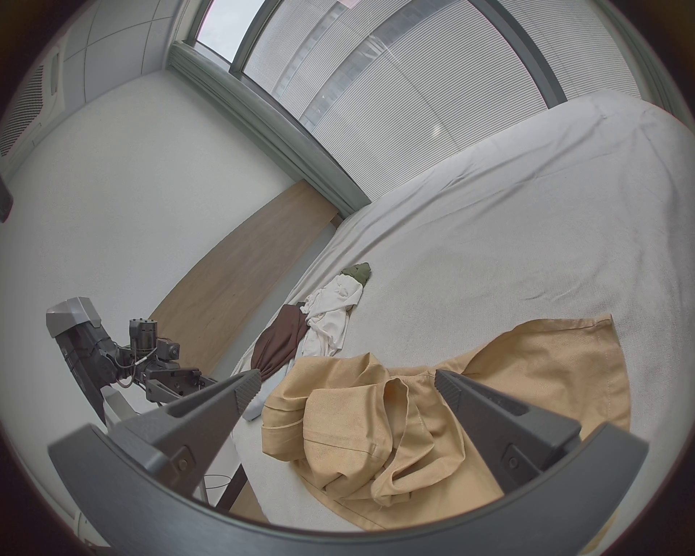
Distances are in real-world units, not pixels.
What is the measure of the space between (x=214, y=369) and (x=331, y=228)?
1.207 meters

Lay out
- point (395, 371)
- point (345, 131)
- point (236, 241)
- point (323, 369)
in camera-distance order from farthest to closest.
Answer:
point (345, 131) > point (236, 241) > point (323, 369) > point (395, 371)

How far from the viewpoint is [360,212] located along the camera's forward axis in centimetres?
126.5

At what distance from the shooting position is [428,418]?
163 mm

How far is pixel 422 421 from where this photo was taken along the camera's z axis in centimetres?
14.9

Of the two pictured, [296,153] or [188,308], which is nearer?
[188,308]

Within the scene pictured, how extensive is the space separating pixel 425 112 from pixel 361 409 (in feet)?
4.351

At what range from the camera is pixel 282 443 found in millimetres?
180

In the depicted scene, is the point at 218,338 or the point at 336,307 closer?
the point at 336,307

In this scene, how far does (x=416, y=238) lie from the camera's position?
1.597 ft

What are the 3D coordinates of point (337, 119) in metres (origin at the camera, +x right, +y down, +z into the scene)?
(-0.059, -1.078, 1.037)

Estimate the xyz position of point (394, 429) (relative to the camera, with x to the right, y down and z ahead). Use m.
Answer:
(0.051, 0.159, 0.162)

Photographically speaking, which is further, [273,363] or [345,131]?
[345,131]

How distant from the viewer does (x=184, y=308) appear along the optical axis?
28.15 inches

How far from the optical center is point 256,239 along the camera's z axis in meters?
1.018

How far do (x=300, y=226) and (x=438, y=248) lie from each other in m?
1.012

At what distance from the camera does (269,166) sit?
4.152 feet

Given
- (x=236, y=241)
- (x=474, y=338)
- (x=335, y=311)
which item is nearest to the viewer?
(x=474, y=338)

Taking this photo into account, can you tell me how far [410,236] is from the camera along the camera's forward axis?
1.694 feet

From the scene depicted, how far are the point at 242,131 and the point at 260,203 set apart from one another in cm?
72.6

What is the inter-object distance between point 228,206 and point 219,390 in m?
1.269

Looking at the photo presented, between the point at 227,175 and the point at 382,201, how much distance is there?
1043mm

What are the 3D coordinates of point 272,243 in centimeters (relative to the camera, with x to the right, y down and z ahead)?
(-44.7, -21.2, 107.2)
